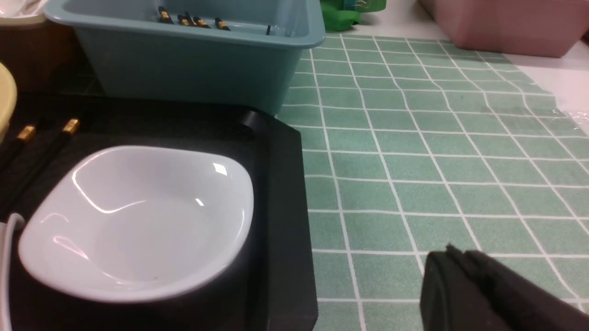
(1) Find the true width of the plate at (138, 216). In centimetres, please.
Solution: Approximately 13.0 cm.
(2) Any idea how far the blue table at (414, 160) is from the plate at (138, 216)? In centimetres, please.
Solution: Roughly 24.4 cm in a straight line.
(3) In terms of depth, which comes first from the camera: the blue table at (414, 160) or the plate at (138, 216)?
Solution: The plate is closest.
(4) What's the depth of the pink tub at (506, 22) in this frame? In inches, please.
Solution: Roughly 23.6 in.
